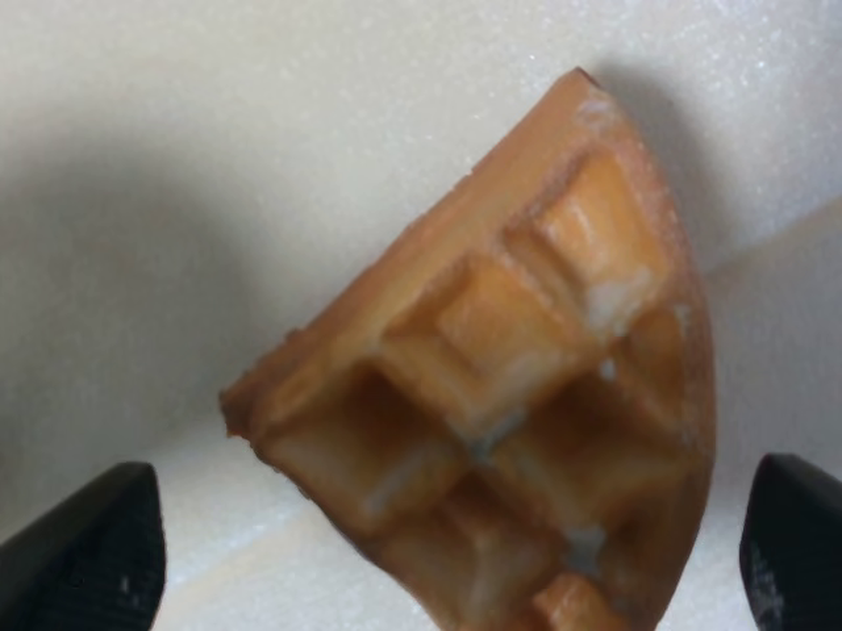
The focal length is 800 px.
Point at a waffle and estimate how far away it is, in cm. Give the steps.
Location: (492, 413)
Opposite edges: (378, 566), (694, 272)
Apparent size = √((694 − 378)² + (566 − 272)²) = 432 px
Actual size ≈ 6.9 cm
Distance from the camera = focal length × actual size ÷ apparent size = 800 × 6.9 ÷ 432 = 12.8 cm
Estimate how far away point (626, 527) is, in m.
0.129
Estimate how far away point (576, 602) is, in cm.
12.9
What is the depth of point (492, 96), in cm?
14.6
